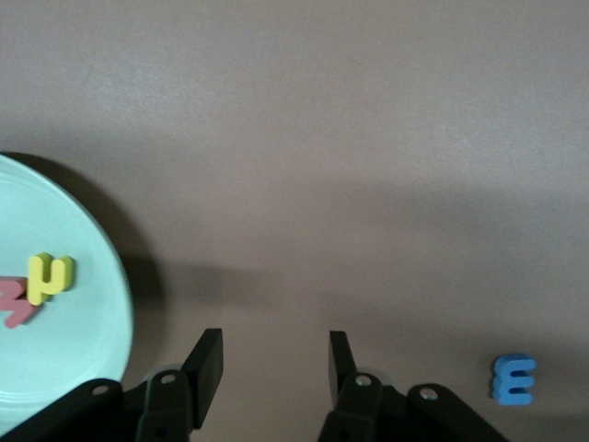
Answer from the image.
Current distance from fingertips to the green plate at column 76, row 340 in centimetres? Format: JSON -> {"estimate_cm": 16.6}
